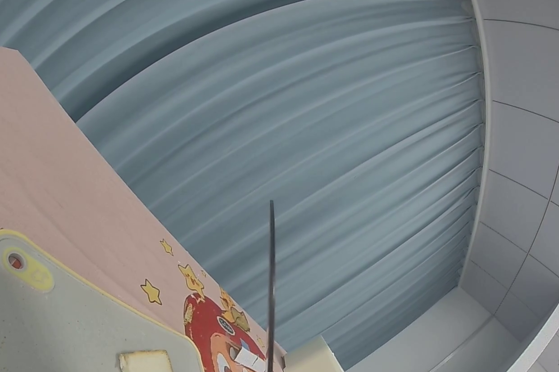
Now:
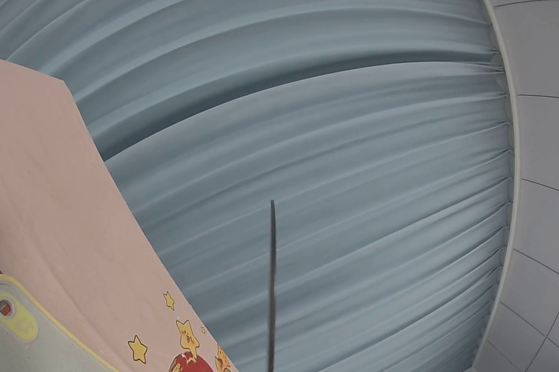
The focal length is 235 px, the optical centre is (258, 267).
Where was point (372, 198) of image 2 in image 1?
[346, 125]
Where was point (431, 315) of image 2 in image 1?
[415, 238]
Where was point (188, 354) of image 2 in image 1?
[196, 295]
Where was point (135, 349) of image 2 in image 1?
[149, 292]
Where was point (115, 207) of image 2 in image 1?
[96, 162]
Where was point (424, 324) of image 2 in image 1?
[409, 247]
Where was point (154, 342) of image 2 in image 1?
[164, 285]
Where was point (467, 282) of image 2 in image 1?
[447, 203]
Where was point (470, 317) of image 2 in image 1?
[452, 237]
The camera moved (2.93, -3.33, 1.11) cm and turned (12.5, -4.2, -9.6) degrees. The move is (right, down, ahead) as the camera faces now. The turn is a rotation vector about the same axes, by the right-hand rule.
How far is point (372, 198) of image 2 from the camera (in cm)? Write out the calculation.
Same point in image 1: (346, 125)
Lens distortion: too large to triangulate
Estimated depth ~ 102.3 cm
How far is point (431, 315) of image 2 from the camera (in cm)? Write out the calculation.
Same point in image 1: (415, 238)
Lens distortion: too large to triangulate
Estimated depth ~ 148.0 cm
